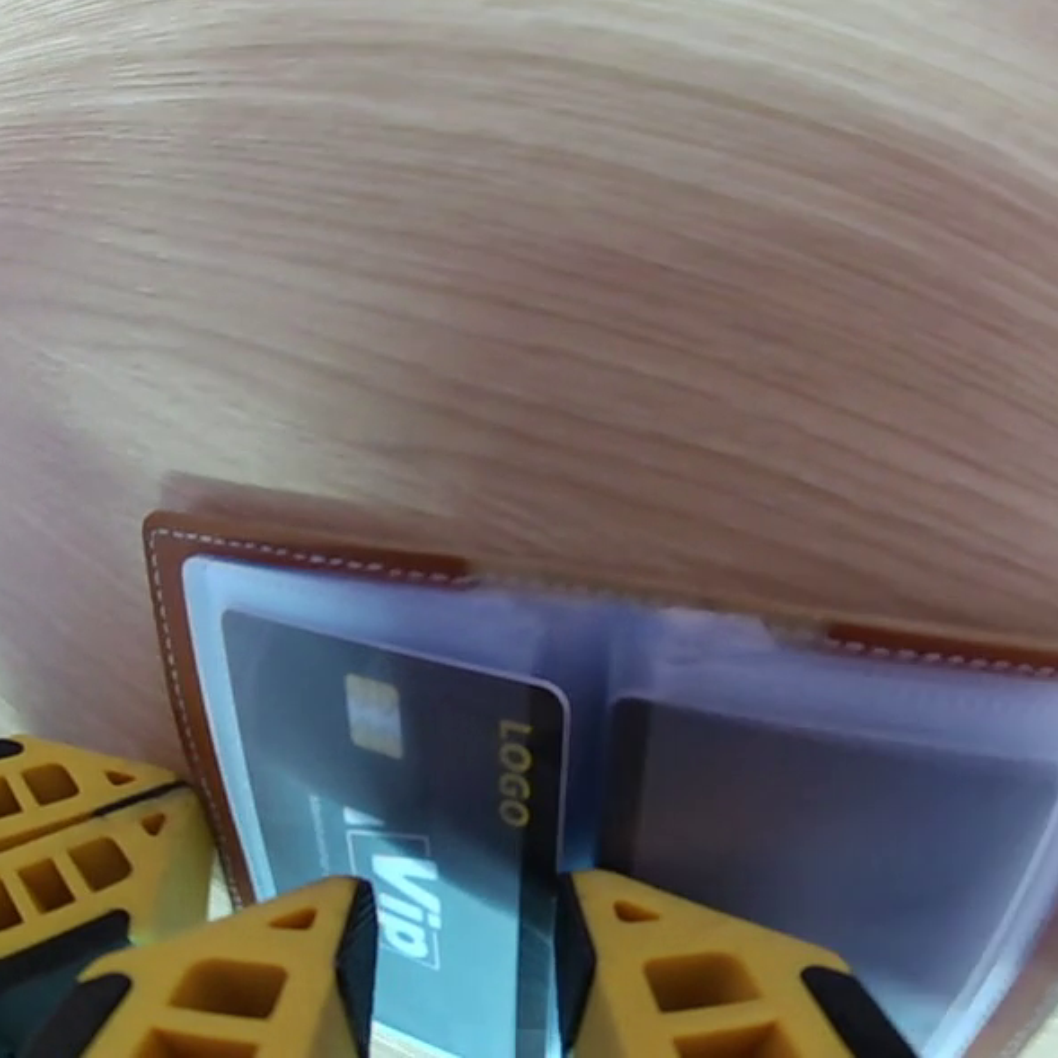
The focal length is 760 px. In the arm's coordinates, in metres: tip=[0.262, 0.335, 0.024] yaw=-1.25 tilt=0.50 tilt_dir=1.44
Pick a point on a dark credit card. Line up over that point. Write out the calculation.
Dark credit card: pixel (430, 775)
Where the gripper would land: (493, 874)
Offset right in the picture ~ -0.010 m
Offset up in the picture ~ 0.014 m
Picture right, in the arm's axes = (cos(yaw), sin(yaw)) = (cos(-1.25), sin(-1.25)) = (0.315, -0.949)
Picture up, in the arm's axes = (-sin(yaw), cos(yaw)) = (0.949, 0.315)
Move = offset right * picture right + offset up * picture up = -0.010 * (0.315, -0.949) + 0.014 * (0.949, 0.315) = (0.010, 0.014) m
Target = tip + move = (0.262, 0.335) + (0.010, 0.014) = (0.272, 0.349) m
Distance to move = sqrt(0.010**2 + 0.014**2) = 0.017 m
Already lined up (within 0.02 m)? 0.017 < 0.02, so yes
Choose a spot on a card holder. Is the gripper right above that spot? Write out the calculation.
Card holder: pixel (182, 685)
Where the gripper would land: (493, 874)
Offset right in the picture ~ -0.064 m
Offset up in the picture ~ 0.012 m
Picture right, in the arm's axes = (cos(yaw), sin(yaw)) = (cos(-1.25), sin(-1.25)) = (0.315, -0.949)
Picture up, in the arm's axes = (-sin(yaw), cos(yaw)) = (0.949, 0.315)
Move = offset right * picture right + offset up * picture up = -0.064 * (0.315, -0.949) + 0.012 * (0.949, 0.315) = (-0.009, 0.065) m
Target = tip + move = (0.262, 0.335) + (-0.009, 0.065) = (0.253, 0.400) m
Distance to move = sqrt((-0.009)**2 + 0.065**2) = 0.066 m
Lined up (within 0.02 m)? 0.066 >= 0.02, so no
